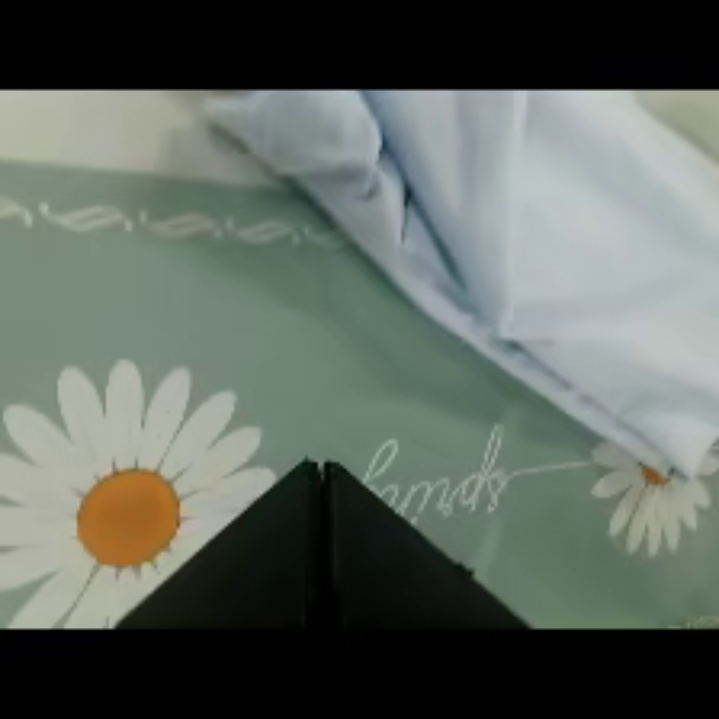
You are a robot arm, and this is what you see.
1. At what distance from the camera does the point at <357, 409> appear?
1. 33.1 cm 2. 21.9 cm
1
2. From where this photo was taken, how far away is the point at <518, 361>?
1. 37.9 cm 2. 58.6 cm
1
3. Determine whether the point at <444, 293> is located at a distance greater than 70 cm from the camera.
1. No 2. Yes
1
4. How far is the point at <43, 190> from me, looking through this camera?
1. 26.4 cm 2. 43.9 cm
1
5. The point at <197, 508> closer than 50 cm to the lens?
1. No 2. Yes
2
